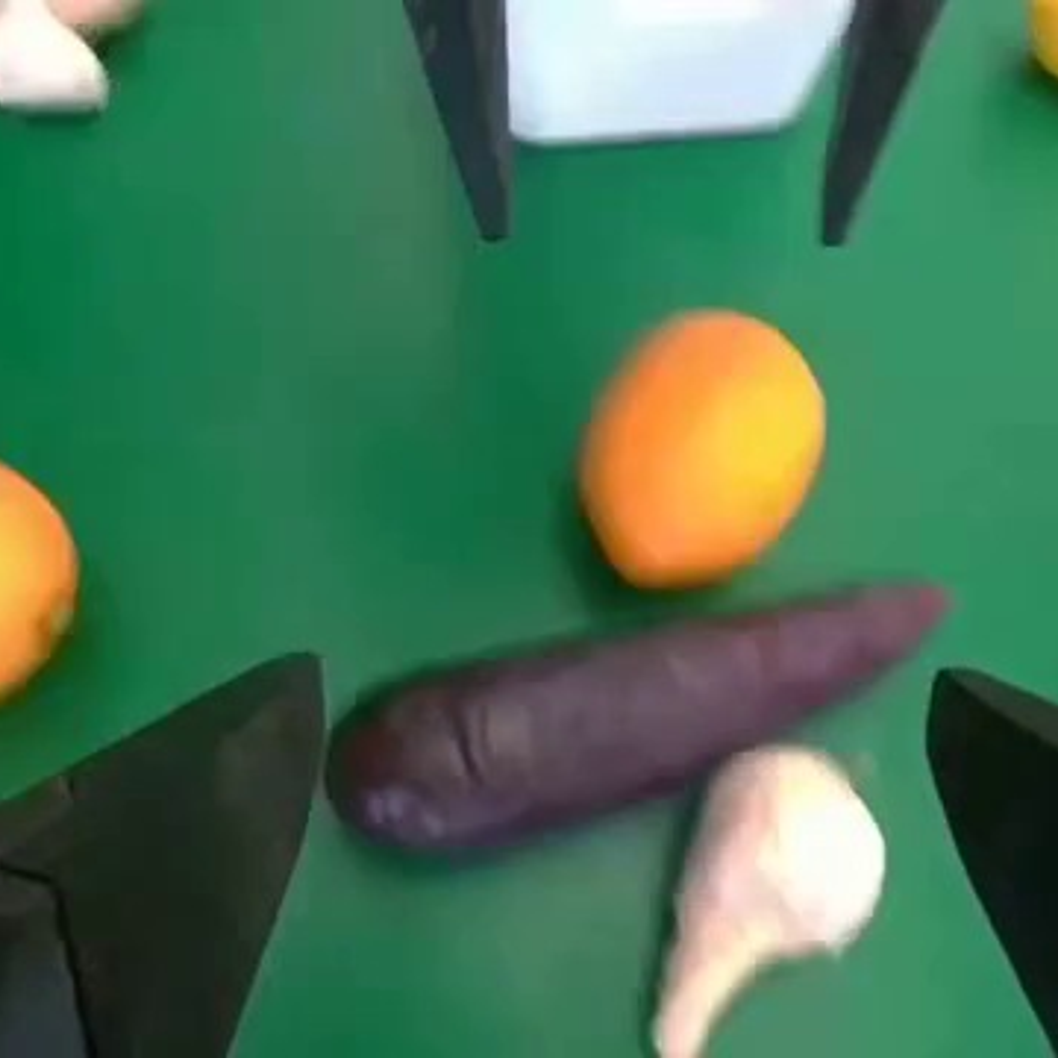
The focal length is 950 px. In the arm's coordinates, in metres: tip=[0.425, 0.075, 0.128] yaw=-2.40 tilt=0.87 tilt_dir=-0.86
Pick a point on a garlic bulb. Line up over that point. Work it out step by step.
Garlic bulb: pixel (783, 880)
Where the gripper would land: (573, 877)
Offset right in the image ≈ 0.041 m
Offset up in the image ≈ -0.005 m
Image right, in the arm's axes = (cos(yaw), sin(yaw)) = (cos(-2.40), sin(-2.40)) = (-0.737, -0.675)
Image up, in the arm's axes = (-sin(yaw), cos(yaw)) = (0.675, -0.737)
Move = offset right * image right + offset up * image up = 0.041 * (-0.737, -0.675) + (-0.005) * (0.675, -0.737) = (-0.034, -0.024) m
Target = tip + move = (0.425, 0.075) + (-0.034, -0.024) = (0.391, 0.051) m
Length of the move = sqrt((-0.034)^2 + (-0.024)^2) = 0.042 m
Lined up before the move (within 0.02 m)? 0.042 >= 0.02, so no
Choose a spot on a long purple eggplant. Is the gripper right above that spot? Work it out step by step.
Long purple eggplant: pixel (515, 745)
Where the gripper would land: (573, 877)
Offset right in the image ≈ -0.014 m
Offset up in the image ≈ 0.019 m
Image right, in the arm's axes = (cos(yaw), sin(yaw)) = (cos(-2.40), sin(-2.40)) = (-0.737, -0.675)
Image up, in the arm's axes = (-sin(yaw), cos(yaw)) = (0.675, -0.737)
Move = offset right * image right + offset up * image up = -0.014 * (-0.737, -0.675) + 0.019 * (0.675, -0.737) = (0.023, -0.005) m
Target = tip + move = (0.425, 0.075) + (0.023, -0.005) = (0.448, 0.070) m
Length of the move = sqrt(0.023^2 + (-0.005)^2) = 0.024 m
Lined up (within 0.02 m)? 0.024 >= 0.02, so no
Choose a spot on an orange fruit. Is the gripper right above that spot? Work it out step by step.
Orange fruit: pixel (703, 442)
Where the gripper would land: (573, 877)
Offset right in the image ≈ 0.029 m
Offset up in the image ≈ 0.089 m
Image right, in the arm's axes = (cos(yaw), sin(yaw)) = (cos(-2.40), sin(-2.40)) = (-0.737, -0.675)
Image up, in the arm's axes = (-sin(yaw), cos(yaw)) = (0.675, -0.737)
Move = offset right * image right + offset up * image up = 0.029 * (-0.737, -0.675) + 0.089 * (0.675, -0.737) = (0.039, -0.085) m
Target = tip + move = (0.425, 0.075) + (0.039, -0.085) = (0.464, -0.010) m
Length of the move = sqrt(0.039^2 + (-0.085)^2) = 0.094 m
Lined up (within 0.02 m)? 0.094 >= 0.02, so no
